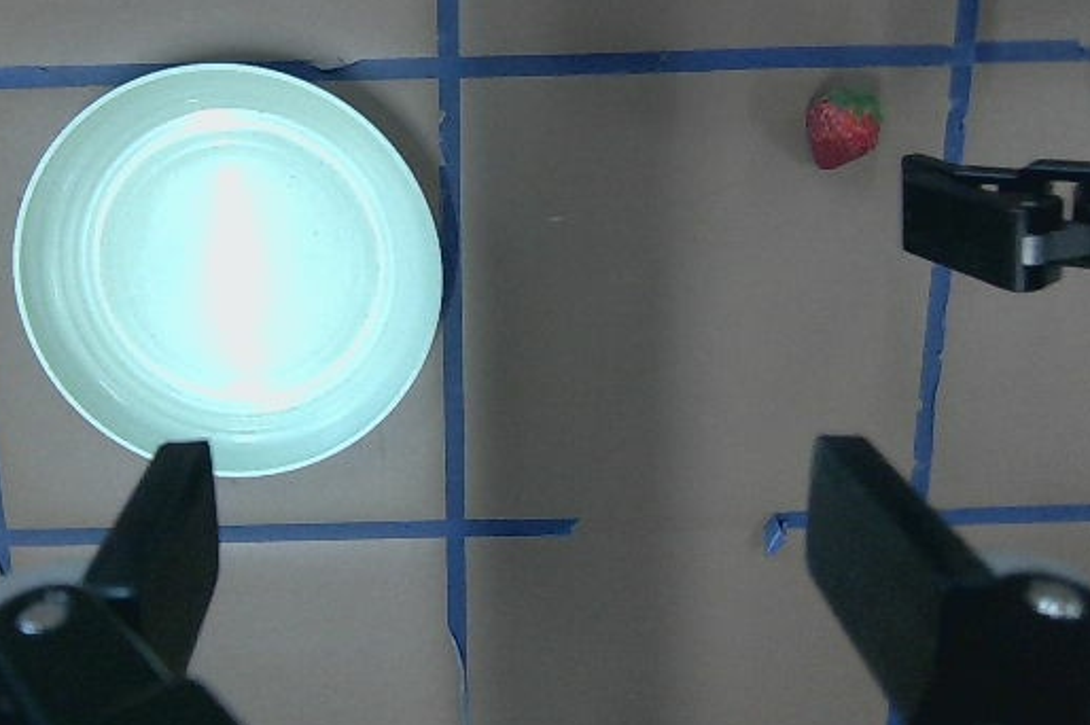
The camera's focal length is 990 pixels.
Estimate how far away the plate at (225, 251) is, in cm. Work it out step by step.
Real span ~ 19.7 cm
Edge pixels: (21, 216), (438, 320)
Span in the image = sqrt((438 - 21)**2 + (320 - 216)**2) = 430 px
Distance = focal length * real span / span in the image = 990 * 19.7 / 430 = 45.4 cm
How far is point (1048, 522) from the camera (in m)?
0.509
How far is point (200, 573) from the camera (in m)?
0.136
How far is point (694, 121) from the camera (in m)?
0.465
